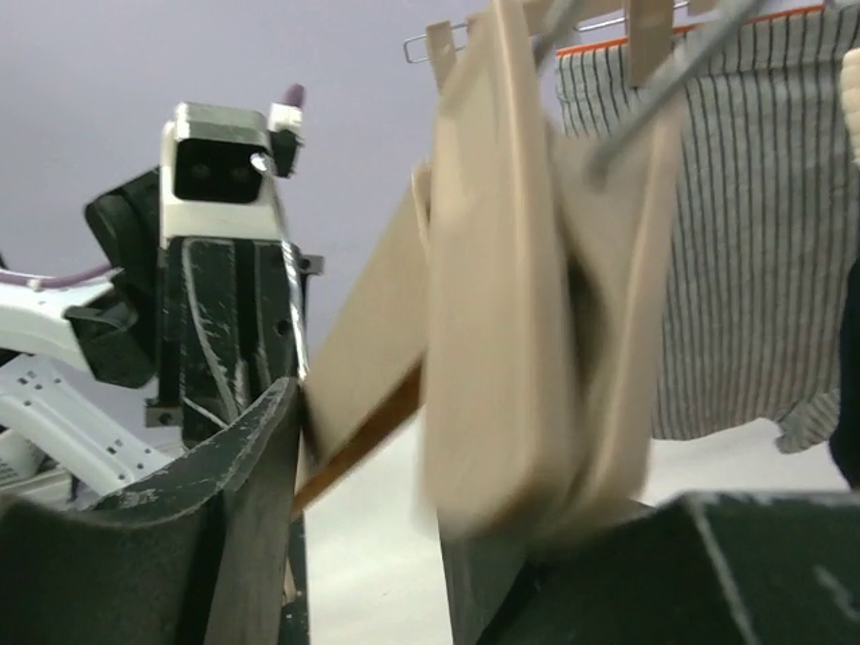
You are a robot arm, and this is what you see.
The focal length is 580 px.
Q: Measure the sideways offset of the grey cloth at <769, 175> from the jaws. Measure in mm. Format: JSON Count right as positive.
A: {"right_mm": 213}
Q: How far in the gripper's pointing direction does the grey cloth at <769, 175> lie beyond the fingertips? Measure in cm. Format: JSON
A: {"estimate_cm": 17.3}
